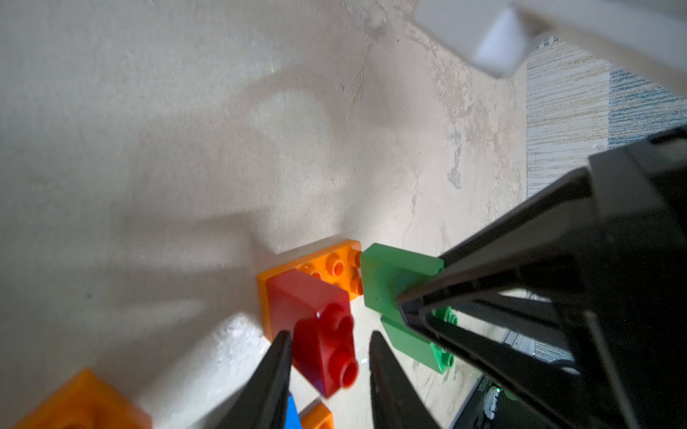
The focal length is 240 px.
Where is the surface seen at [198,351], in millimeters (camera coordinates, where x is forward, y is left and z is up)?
(95, 53, -53)

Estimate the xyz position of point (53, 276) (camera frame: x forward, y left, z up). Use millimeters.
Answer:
(70, 81, -19)

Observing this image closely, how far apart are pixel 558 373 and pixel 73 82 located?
0.577 ft

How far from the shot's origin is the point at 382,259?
0.122 meters

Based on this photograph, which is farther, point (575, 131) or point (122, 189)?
point (575, 131)

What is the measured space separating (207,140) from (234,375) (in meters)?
0.094

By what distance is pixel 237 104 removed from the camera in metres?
0.102

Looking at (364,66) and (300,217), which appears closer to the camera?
(300,217)

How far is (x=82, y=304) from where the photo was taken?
0.074 meters

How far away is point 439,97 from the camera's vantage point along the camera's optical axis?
0.717ft

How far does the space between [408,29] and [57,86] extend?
0.205 meters

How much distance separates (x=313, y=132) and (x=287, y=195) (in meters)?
0.035

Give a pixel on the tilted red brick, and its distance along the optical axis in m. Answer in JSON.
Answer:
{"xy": [308, 297], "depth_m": 0.089}

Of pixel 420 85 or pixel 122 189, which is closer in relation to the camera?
pixel 122 189

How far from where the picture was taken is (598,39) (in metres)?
0.052

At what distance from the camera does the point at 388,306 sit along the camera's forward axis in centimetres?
12.8

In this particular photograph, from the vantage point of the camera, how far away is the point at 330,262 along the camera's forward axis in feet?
0.420

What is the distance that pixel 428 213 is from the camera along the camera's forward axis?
20.9 cm
